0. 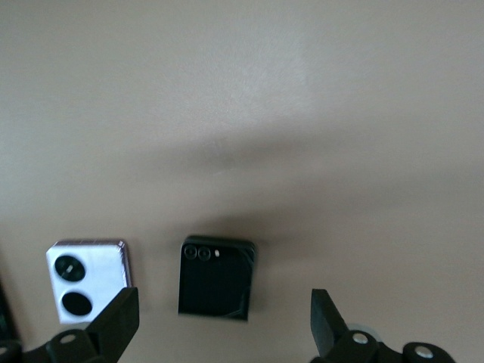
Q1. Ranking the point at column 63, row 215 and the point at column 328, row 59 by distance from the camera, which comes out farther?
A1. The point at column 63, row 215

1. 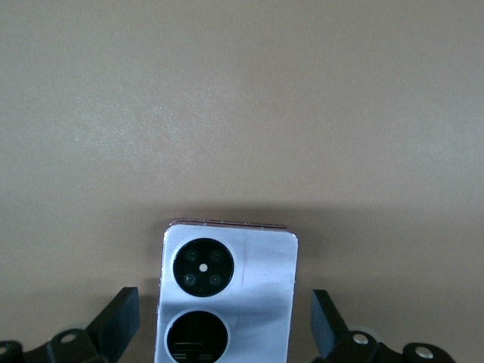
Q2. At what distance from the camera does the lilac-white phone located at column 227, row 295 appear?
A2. Roughly 147 millimetres

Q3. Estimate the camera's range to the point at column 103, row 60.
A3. Roughly 166 millimetres

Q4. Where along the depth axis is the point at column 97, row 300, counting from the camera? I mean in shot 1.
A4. Roughly 171 millimetres

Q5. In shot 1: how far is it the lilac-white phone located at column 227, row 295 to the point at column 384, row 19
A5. Roughly 190 millimetres

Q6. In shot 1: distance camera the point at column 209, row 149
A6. Roughly 175 millimetres

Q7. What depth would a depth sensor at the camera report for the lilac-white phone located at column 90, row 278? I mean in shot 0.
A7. Roughly 289 millimetres

